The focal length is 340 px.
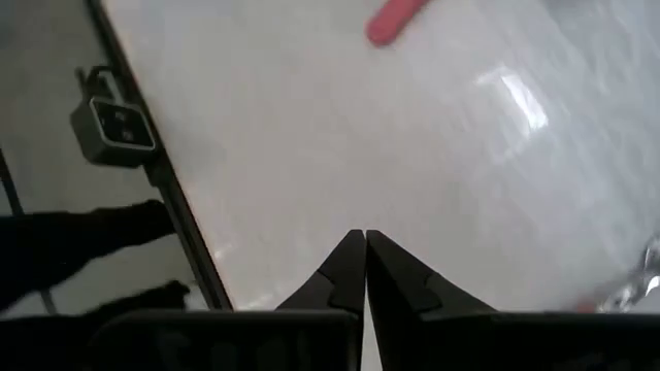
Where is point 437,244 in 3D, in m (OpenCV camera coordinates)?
(0.067, 0.037, 0.217)

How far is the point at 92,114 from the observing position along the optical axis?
24.3 cm

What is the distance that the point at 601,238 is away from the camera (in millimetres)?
188

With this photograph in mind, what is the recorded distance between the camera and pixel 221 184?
0.273 metres

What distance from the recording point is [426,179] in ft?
0.721

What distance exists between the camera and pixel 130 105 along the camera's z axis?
275 millimetres

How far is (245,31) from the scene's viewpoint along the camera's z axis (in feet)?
0.870

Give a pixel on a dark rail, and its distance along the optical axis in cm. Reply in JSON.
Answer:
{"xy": [155, 175], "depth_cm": 28.4}

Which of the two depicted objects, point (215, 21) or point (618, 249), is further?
point (215, 21)

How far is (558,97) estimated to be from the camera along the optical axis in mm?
195

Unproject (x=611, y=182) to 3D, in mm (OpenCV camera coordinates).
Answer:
(157, -3, 187)

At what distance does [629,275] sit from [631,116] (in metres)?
0.088

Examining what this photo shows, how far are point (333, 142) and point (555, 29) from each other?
0.152 meters

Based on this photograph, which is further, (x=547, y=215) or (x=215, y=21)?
(x=215, y=21)

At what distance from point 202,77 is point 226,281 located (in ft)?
0.559

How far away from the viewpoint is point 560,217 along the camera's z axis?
19.5cm

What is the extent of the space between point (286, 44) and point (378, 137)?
0.338ft

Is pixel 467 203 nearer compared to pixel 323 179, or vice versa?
pixel 467 203
